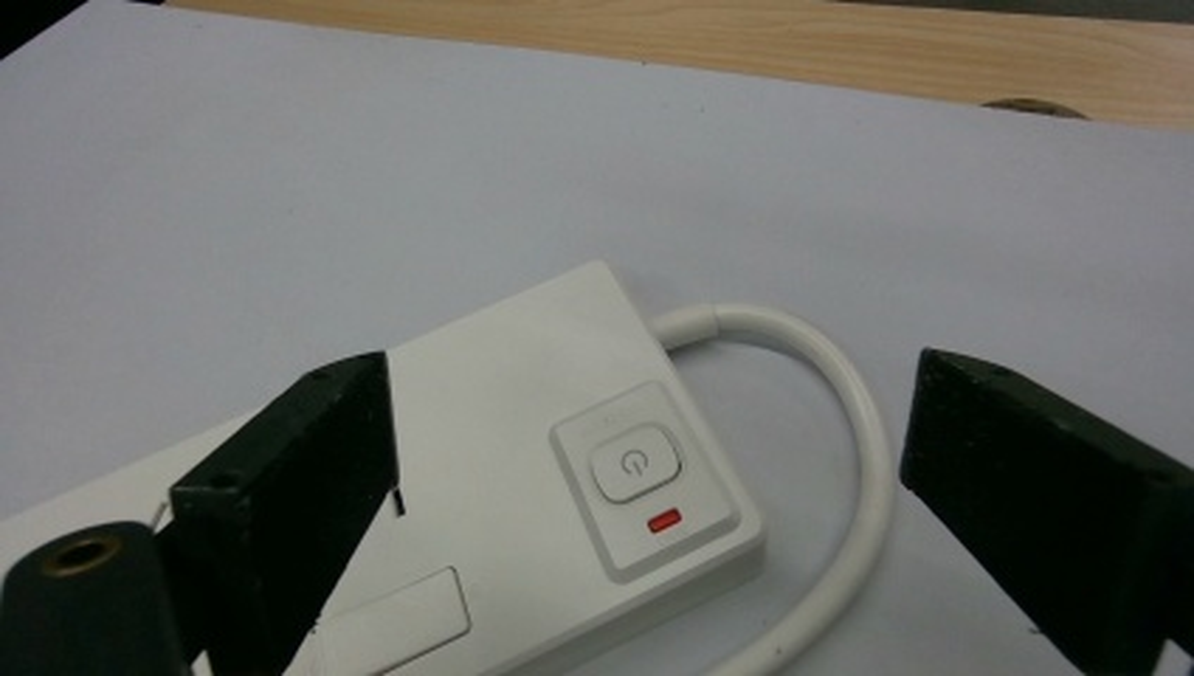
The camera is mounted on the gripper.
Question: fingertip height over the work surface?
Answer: about 5 cm

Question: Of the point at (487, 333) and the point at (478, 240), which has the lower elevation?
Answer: the point at (478, 240)

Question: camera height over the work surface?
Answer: about 15 cm

